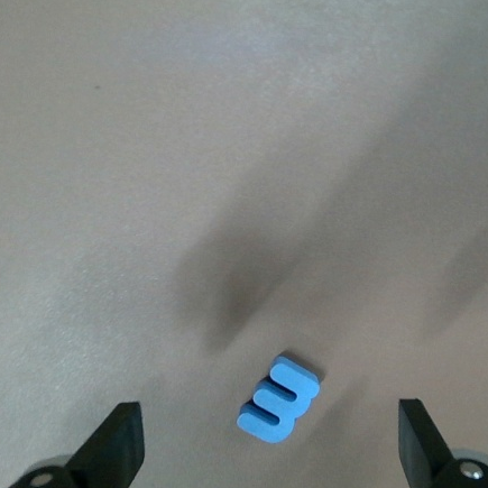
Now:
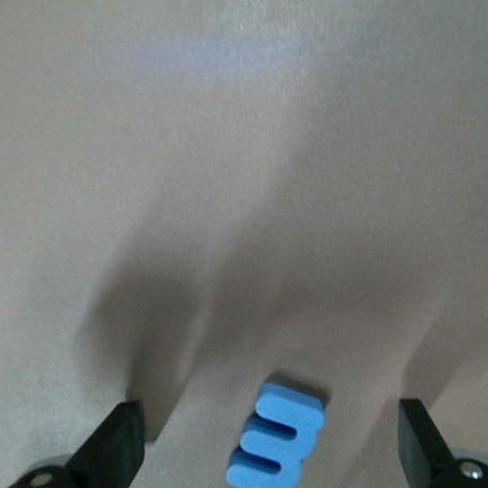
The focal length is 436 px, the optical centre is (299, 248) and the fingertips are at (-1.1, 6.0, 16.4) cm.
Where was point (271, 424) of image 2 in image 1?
[279, 387]
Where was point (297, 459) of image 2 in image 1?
[293, 417]
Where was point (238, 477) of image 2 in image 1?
[246, 422]
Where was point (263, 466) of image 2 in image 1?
[266, 417]
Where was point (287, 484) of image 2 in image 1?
[282, 434]
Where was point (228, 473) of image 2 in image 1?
[239, 419]
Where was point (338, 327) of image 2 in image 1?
[341, 322]
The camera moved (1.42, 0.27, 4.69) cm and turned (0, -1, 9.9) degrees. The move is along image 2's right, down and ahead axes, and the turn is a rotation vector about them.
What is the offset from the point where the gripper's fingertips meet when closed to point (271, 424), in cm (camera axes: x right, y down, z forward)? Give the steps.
In image 1: (279, 387)
Lens distortion: small
Without the rotation = (279, 387) rotated by (0, 1, -9.9) degrees = (311, 388)
Parallax in x = 311 − 271 = 40 px
Pixels from centre = 311 − 299 = 12 px
Depth = (focal length × move right − pixels from centre × move ahead) / parallax = (436 × 1.42 − 12 × 4.69) / 40 = (619.12 − 56.28) / 40 = 562.84 / 40 = 14.1 cm
Right of the camera = (x − centre x) × depth / focal length = (271 − 299) × 14.1 / 436 = -0.9 cm
Down from the camera = (y − centre y) × depth / focal length = (424 − 248) × 14.1 / 436 = 5.7 cm
From the fingertips = (right, down, depth) − fingertips = (-0.9, 5.7, 14.1) − (-1.1, 6.0, 16.4) = (0.2, -0.3, -2.3) cm
Between the fingers? yes
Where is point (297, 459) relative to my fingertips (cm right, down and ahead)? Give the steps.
In image 1: (293, 417)
Lens distortion: small
Without the rotation = (293, 417) rotated by (0, 1, -9.9) degrees = (330, 415)
Parallax in y = 415 − 459 = -44 px
Pixels from centre = 415 − 248 = 167 px
Depth = (focal length × move down − pixels from centre × move ahead) / parallax = (436 × 0.27 − 167 × 4.69) / (-44) = (117.72 − 783.23) / (-44) = -665.51 / (-44) = 15.1 cm
Right of the camera = (x − centre x) × depth / focal length = (297 − 299) × 15.1 / 436 = -0.1 cm
Down from the camera = (y − centre y) × depth / focal length = (459 − 248) × 15.1 / 436 = 7.3 cm
From the fingertips = (right, down, depth) − fingertips = (-0.1, 7.3, 15.1) − (-1.1, 6.0, 16.4) = (1.0, 1.3, -1.3) cm
Between the fingers? maybe
